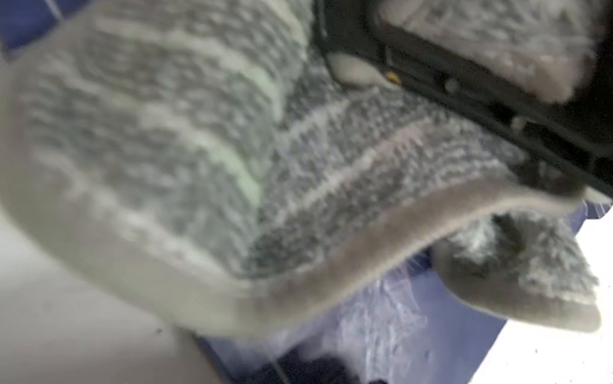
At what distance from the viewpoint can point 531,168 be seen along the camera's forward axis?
7.8 centimetres

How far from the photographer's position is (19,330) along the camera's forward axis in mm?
83

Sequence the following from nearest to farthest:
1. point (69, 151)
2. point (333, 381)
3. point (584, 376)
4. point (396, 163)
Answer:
1. point (69, 151)
2. point (396, 163)
3. point (333, 381)
4. point (584, 376)

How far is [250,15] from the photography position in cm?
6.2

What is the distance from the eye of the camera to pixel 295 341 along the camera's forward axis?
105 millimetres

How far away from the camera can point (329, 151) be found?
0.08 meters

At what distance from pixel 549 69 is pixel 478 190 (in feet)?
0.08

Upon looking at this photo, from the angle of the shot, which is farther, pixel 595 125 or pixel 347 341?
pixel 347 341

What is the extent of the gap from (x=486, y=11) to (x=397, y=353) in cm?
8.8

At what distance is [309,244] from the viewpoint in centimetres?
7.2

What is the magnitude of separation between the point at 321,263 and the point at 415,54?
0.04m

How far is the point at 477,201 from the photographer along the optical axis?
7.1 cm

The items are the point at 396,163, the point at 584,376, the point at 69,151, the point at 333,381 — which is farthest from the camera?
the point at 584,376

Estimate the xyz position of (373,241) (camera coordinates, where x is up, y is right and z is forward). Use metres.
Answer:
(-0.008, 0.012, 0.071)

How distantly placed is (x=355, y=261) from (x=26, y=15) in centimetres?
7.0

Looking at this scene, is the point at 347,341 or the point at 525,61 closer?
the point at 525,61

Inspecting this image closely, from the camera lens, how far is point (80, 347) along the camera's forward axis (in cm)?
8.8

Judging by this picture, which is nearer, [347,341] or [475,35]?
[475,35]

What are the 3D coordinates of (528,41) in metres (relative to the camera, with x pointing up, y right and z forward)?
(0.026, 0.042, 0.069)

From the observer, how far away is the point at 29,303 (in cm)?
8.3

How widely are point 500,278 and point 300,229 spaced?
0.05 meters

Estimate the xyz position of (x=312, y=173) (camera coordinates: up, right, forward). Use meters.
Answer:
(0.003, 0.002, 0.077)

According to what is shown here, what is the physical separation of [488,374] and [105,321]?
12.3 cm
